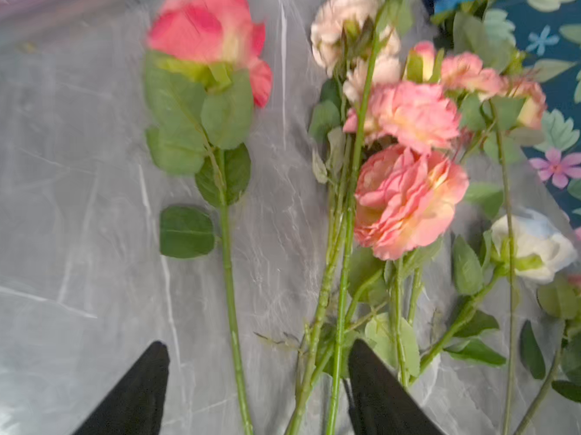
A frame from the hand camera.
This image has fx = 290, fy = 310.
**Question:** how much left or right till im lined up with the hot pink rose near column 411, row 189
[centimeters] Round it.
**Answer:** 9 cm right

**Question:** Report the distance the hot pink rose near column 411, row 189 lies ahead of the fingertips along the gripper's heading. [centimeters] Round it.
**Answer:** approx. 10 cm

